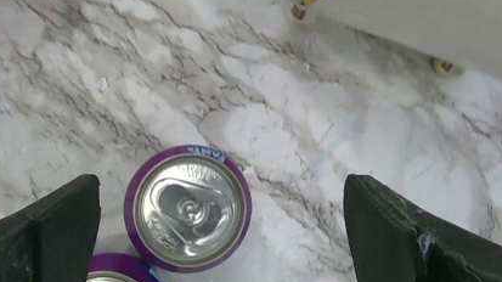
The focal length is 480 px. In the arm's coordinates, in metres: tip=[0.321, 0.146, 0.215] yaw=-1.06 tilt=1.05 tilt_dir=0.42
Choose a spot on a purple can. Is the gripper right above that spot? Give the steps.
Purple can: pixel (189, 203)
Spot straight below the gripper: (199, 189)
Offset right in the image ≈ -0.004 m
Offset up in the image ≈ -0.007 m
Image right, in the arm's axes = (cos(yaw), sin(yaw)) = (cos(-1.06), sin(-1.06)) = (0.489, -0.872)
Image up, in the arm's axes = (-sin(yaw), cos(yaw)) = (0.872, 0.489)
Move = offset right × image right + offset up × image up = -0.004 × (0.489, -0.872) + (-0.007) × (0.872, 0.489) = (-0.008, 0.000) m
Target = tip + move = (0.321, 0.146) + (-0.008, 0.000) = (0.313, 0.146) m
Length of the move = √((-0.008)² + 0.000²) = 0.008 m
Lined up (within 0.02 m)? 0.008 < 0.02, so yes
